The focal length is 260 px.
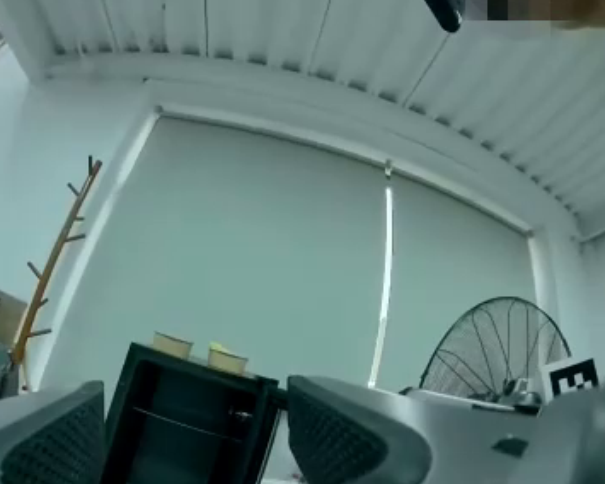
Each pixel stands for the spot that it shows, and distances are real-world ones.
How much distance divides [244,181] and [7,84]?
94.69 inches

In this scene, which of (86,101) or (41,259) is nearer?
(41,259)

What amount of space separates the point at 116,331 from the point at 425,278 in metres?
1.84

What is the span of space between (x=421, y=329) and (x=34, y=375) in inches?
85.46

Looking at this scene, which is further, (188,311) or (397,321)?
(397,321)

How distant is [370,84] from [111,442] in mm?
2263

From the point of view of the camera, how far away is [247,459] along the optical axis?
448 millimetres

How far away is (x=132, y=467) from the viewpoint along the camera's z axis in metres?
0.52

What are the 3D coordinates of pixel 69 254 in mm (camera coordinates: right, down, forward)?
(-1129, 53, 909)

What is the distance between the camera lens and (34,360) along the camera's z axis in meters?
0.70

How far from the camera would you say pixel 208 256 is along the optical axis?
1299 millimetres

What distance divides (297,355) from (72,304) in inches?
48.76

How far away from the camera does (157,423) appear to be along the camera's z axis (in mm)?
604

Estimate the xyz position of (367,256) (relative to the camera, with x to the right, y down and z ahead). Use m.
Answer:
(0.389, 0.084, 1.612)

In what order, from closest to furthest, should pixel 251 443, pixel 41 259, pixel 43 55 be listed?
1. pixel 251 443
2. pixel 41 259
3. pixel 43 55

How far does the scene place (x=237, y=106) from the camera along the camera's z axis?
1618 mm

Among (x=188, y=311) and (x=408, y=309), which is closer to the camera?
(x=188, y=311)

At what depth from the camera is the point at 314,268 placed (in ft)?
4.84

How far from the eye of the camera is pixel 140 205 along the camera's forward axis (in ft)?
4.17

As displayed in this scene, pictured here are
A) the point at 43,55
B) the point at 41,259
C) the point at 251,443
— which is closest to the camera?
the point at 251,443

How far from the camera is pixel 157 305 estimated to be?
1117mm

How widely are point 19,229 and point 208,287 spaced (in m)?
1.13

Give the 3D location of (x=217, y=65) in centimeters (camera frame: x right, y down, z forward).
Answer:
(-49.4, -123.7, 152.7)
